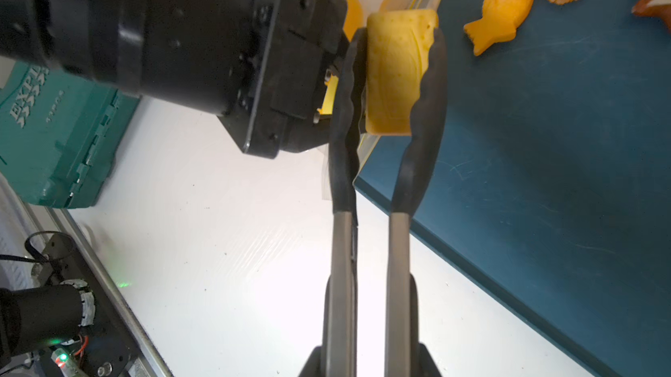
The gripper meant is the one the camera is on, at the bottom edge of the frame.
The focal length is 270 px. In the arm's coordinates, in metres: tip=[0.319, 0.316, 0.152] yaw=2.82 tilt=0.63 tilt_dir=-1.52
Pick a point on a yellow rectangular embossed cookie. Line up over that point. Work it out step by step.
Yellow rectangular embossed cookie: pixel (399, 32)
Spot straight below the gripper: (365, 362)
Gap right in the image ~ 0.011 m
Gap up in the image ~ 0.128 m
Image right, in the arm's axes = (cos(yaw), sin(yaw)) = (cos(2.82), sin(2.82)) = (-0.949, 0.316)
Image up, in the arm's axes = (-sin(yaw), cos(yaw)) = (-0.316, -0.949)
Move = gap right * image right + gap up * image up = 0.011 * (-0.949, 0.316) + 0.128 * (-0.316, -0.949) = (-0.051, -0.118) m
New position = tip + move = (0.319, 0.316) + (-0.051, -0.118) = (0.268, 0.198) m
Length of the move = sqrt((-0.051)**2 + (-0.118)**2) = 0.129 m
Already lined up (within 0.02 m)? 0.129 >= 0.02, so no
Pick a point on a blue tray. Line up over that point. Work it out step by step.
Blue tray: pixel (584, 201)
Spot straight below the gripper: (365, 362)
Gap right in the image ~ 0.131 m
Gap up in the image ~ 0.069 m
Image right, in the arm's axes = (cos(yaw), sin(yaw)) = (cos(2.82), sin(2.82)) = (-0.949, 0.316)
Image up, in the arm's axes = (-sin(yaw), cos(yaw)) = (-0.316, -0.949)
Move = gap right * image right + gap up * image up = 0.131 * (-0.949, 0.316) + 0.069 * (-0.316, -0.949) = (-0.146, -0.024) m
New position = tip + move = (0.319, 0.316) + (-0.146, -0.024) = (0.173, 0.292) m
Length of the move = sqrt((-0.146)**2 + (-0.024)**2) = 0.148 m
Already lined up (within 0.02 m)? 0.148 >= 0.02, so no
